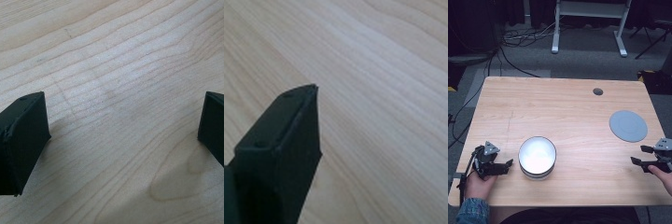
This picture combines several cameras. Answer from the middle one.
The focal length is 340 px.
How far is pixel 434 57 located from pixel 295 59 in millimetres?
88

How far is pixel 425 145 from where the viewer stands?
7.04 inches

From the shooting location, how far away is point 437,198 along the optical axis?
16.6 cm

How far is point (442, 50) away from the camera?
8.08 inches

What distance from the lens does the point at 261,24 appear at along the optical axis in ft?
0.76

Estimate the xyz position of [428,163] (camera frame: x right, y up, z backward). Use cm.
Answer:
(4.9, -2.7, -17.5)

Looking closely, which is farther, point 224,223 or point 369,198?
point 369,198

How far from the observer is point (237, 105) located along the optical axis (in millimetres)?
206

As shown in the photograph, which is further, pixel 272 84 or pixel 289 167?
pixel 272 84

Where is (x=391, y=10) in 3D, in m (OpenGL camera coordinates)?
(0.039, 0.071, -0.226)

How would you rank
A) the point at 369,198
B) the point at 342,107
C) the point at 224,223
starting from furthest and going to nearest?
the point at 342,107
the point at 369,198
the point at 224,223

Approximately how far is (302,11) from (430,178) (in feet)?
0.46

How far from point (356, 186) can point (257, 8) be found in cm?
14.4

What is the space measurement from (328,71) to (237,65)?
5.7cm

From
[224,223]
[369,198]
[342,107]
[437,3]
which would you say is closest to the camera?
[224,223]

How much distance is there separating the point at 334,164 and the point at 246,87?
0.07m

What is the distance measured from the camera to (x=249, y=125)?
0.20m

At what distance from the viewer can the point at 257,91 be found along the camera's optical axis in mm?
208

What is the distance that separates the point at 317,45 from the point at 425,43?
0.07 meters

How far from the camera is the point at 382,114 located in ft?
0.62

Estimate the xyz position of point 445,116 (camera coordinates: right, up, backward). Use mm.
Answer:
(62, -3, -185)

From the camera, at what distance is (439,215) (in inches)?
6.39

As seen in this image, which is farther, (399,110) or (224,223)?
(399,110)
